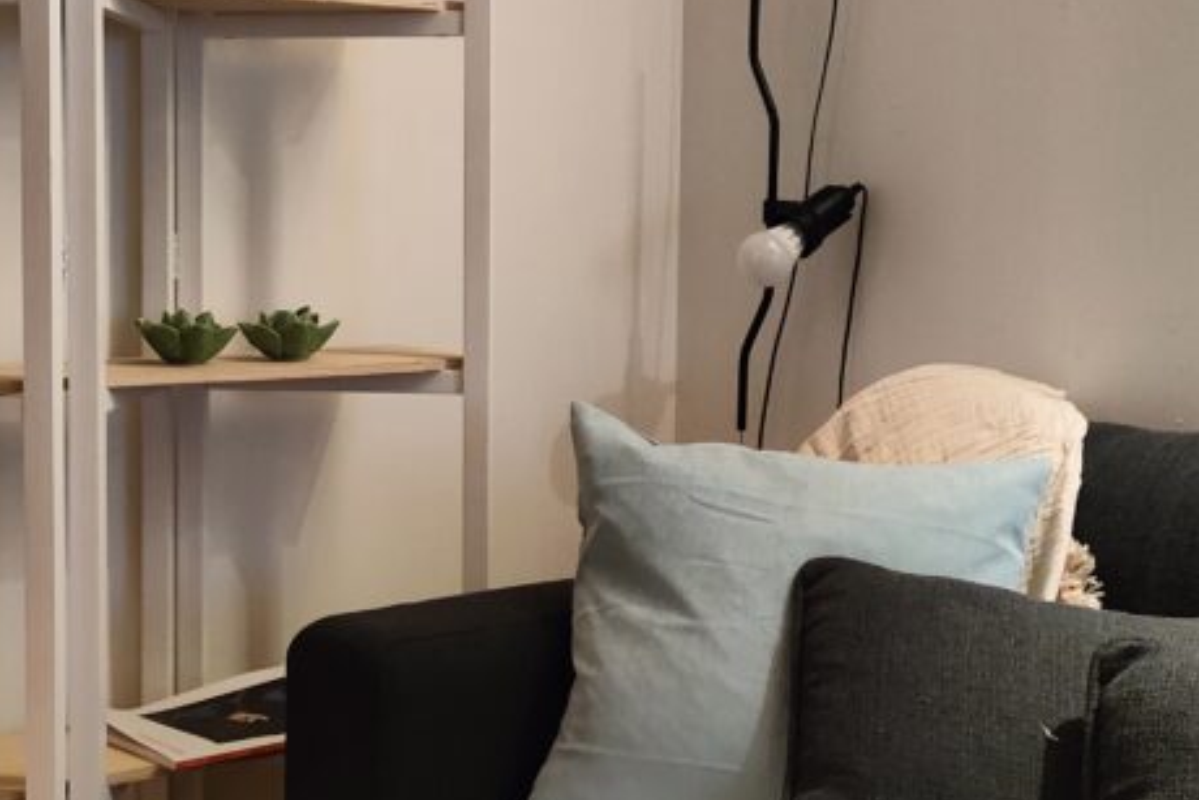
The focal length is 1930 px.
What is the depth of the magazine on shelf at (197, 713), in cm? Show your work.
Edges: (111, 740), (286, 696)
Real span ≈ 20.4 cm
Apparent span = √((286 − 111)² + (740 − 696)²) = 180 px
Depth = focal length × real span / apparent span = 1930 × 20.4 / 180 = 218.7 cm
